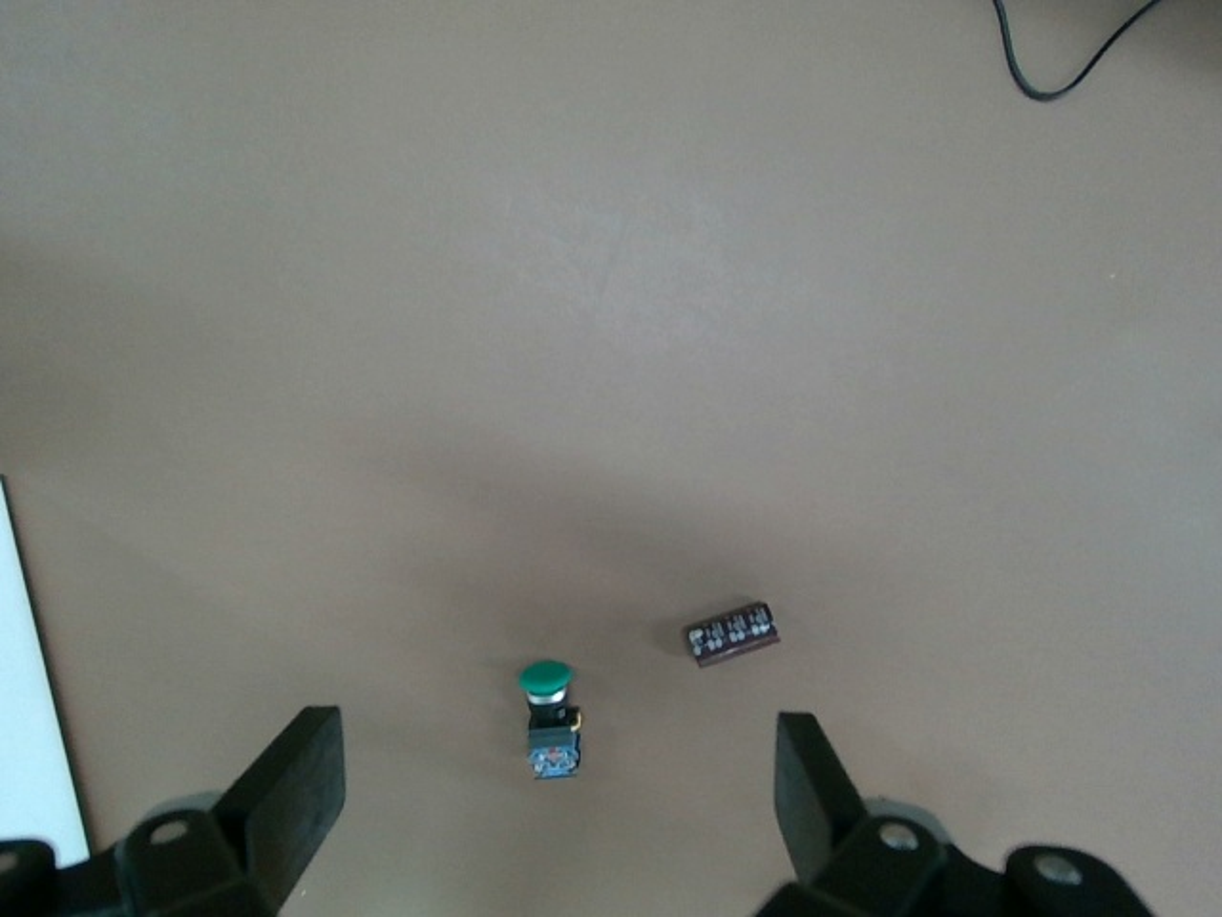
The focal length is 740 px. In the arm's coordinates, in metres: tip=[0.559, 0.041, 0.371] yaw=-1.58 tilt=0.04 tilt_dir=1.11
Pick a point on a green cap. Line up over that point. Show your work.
Green cap: pixel (548, 677)
Where the gripper would land: (612, 491)
Offset right in the picture ~ -0.047 m
Offset up in the picture ~ -0.132 m
Picture right, in the arm's axes = (cos(yaw), sin(yaw)) = (cos(-1.58), sin(-1.58)) = (-0.009, -1.000)
Picture up, in the arm's axes = (-sin(yaw), cos(yaw)) = (1.000, -0.009)
Move = offset right * picture right + offset up * picture up = -0.047 * (-0.009, -1.000) + (-0.132) * (1.000, -0.009) = (-0.132, 0.048) m
New position = tip + move = (0.559, 0.041) + (-0.132, 0.048) = (0.427, 0.089) m
Distance to move = sqrt((-0.132)**2 + 0.048**2) = 0.140 m
Lined up already (within 0.02 m)? 0.140 >= 0.02, so no
